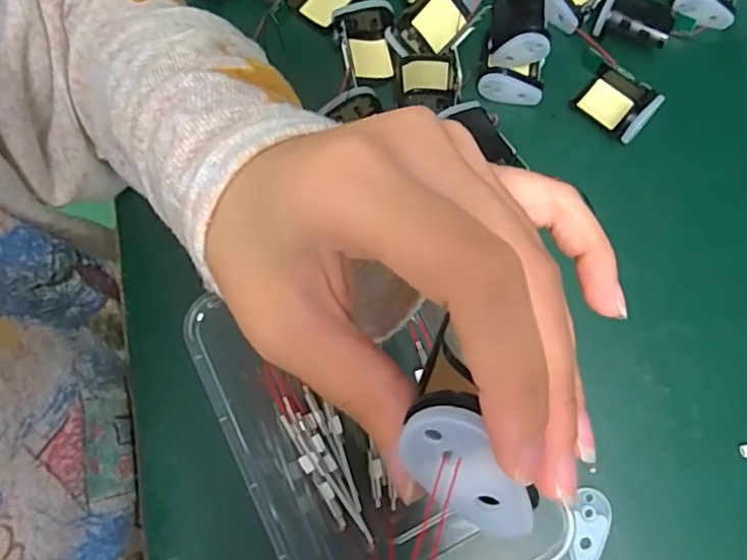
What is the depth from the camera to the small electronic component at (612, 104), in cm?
33.8
